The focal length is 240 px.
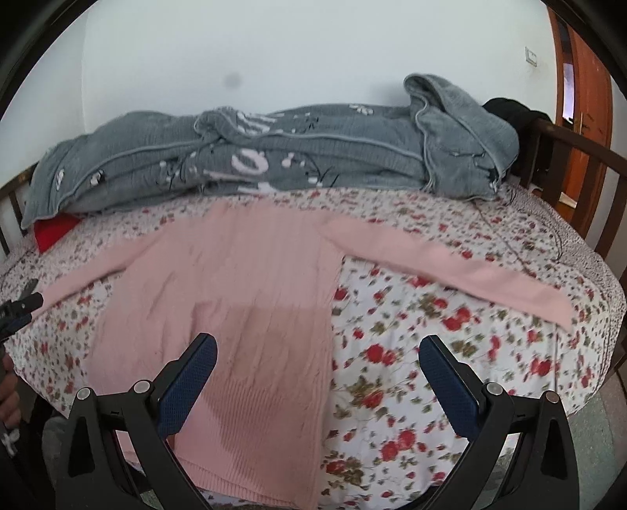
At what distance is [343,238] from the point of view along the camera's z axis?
374 mm

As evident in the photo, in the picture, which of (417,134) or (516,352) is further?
(417,134)

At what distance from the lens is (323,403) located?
19.1cm

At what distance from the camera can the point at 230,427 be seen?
17.6 centimetres

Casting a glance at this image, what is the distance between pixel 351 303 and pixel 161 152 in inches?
25.41

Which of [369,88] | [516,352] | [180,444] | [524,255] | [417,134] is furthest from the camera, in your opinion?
[369,88]

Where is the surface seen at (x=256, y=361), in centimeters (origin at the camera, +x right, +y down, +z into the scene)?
(-5.9, 9.0, 21.5)

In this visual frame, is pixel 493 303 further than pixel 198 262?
No

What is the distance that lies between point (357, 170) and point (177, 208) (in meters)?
0.48

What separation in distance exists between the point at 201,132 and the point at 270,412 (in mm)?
695

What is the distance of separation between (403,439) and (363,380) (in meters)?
0.07

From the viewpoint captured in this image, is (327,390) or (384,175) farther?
(384,175)

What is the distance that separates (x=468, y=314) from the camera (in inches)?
9.10

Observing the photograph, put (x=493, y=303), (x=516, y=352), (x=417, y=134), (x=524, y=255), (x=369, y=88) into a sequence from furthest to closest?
1. (x=369, y=88)
2. (x=417, y=134)
3. (x=524, y=255)
4. (x=493, y=303)
5. (x=516, y=352)

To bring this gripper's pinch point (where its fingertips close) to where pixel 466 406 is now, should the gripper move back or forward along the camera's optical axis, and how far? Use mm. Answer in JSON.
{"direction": "back", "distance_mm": 69}

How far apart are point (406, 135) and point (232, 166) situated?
45.3 centimetres

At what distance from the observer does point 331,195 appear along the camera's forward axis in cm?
55.4

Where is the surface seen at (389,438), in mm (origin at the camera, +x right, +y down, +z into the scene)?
(64, 153, 171)

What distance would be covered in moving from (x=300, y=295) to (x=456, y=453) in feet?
0.80

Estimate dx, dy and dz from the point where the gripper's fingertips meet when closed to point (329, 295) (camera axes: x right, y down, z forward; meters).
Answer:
(0.012, -0.004, 0.145)

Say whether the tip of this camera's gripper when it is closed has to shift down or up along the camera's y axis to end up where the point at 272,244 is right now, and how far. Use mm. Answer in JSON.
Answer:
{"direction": "up", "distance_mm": 73}

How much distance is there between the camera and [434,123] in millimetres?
500

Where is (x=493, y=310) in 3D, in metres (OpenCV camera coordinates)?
(0.212, 0.051, 0.232)

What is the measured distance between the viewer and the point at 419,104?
0.54 m

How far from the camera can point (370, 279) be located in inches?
11.63

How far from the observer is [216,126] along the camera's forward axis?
53.7 centimetres

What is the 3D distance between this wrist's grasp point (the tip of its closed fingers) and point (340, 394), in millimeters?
104
